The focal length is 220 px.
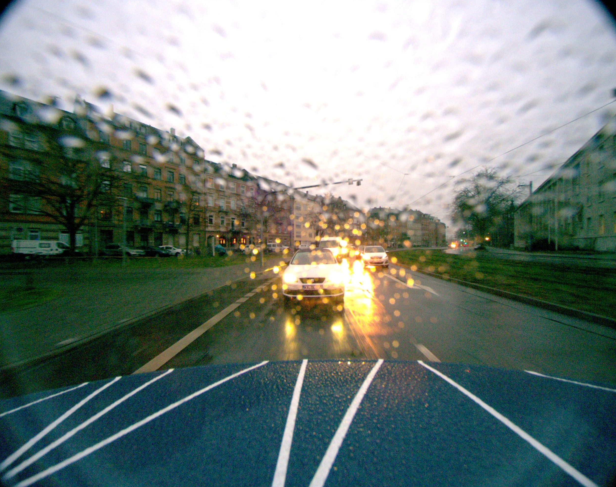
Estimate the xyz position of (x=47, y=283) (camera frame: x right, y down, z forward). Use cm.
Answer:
(-1132, 174, 956)

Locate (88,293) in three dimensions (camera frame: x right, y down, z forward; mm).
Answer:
(-7552, 1726, 7560)

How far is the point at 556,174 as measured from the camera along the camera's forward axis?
1410 inches

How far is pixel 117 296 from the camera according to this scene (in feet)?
23.4

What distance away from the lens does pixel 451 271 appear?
12088 millimetres

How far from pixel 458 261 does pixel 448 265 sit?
14.1ft

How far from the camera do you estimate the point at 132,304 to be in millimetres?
6433

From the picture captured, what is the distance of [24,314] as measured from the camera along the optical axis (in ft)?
17.3

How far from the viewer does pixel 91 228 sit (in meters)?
29.5

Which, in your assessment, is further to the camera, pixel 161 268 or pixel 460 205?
pixel 460 205

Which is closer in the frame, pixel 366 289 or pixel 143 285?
pixel 366 289

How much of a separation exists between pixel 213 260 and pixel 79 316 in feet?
57.7

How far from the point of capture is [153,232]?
35425 mm

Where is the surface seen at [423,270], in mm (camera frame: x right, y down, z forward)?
(6453, 1500, 12575)

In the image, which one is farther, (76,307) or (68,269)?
(68,269)

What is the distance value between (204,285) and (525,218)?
274 feet

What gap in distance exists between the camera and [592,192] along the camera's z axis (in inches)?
987

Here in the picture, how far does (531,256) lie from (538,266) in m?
11.8

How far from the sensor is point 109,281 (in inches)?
388

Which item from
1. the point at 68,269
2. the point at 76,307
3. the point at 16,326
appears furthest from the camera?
the point at 68,269

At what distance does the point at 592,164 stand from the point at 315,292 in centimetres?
3797

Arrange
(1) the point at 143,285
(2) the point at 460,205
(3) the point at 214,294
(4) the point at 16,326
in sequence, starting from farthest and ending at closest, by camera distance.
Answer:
(2) the point at 460,205 > (1) the point at 143,285 > (3) the point at 214,294 > (4) the point at 16,326

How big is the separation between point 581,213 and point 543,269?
25.8 meters
